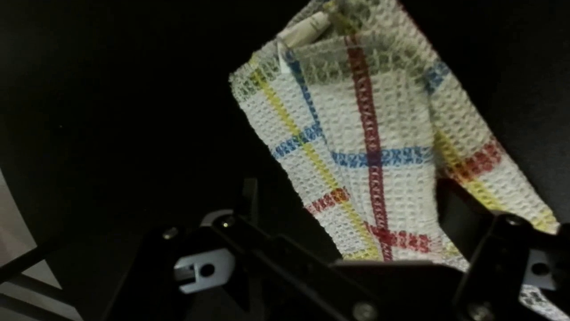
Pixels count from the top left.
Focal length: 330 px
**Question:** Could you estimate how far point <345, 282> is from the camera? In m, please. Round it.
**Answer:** Point <345, 282> appears at a camera distance of 0.08 m.

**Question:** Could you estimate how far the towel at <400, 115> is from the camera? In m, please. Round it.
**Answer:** The towel at <400, 115> appears at a camera distance of 0.15 m.

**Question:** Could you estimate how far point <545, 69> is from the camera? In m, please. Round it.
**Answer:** Point <545, 69> appears at a camera distance of 0.14 m.

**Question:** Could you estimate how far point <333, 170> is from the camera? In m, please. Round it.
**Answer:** Point <333, 170> appears at a camera distance of 0.20 m.

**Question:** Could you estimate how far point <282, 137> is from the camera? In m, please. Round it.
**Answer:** Point <282, 137> appears at a camera distance of 0.20 m.

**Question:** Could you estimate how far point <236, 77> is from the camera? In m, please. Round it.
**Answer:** Point <236, 77> appears at a camera distance of 0.20 m.

